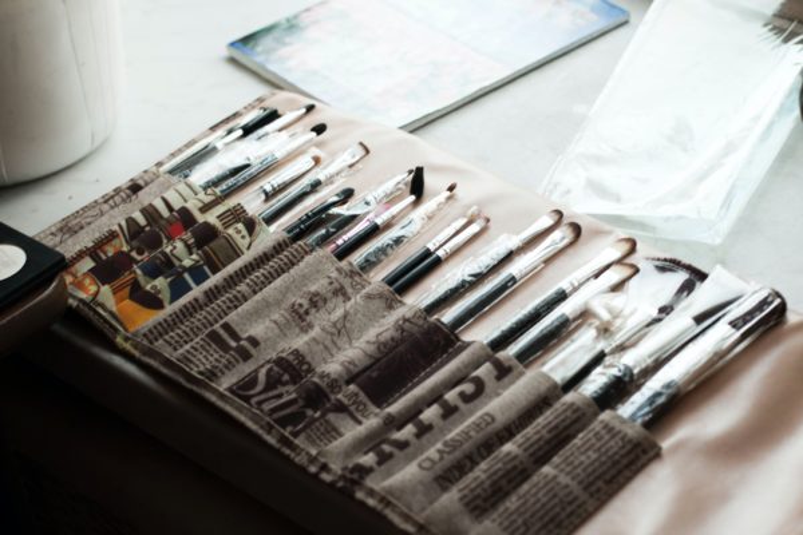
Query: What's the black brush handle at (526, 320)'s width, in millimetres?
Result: 9
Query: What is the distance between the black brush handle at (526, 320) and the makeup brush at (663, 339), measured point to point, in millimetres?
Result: 74
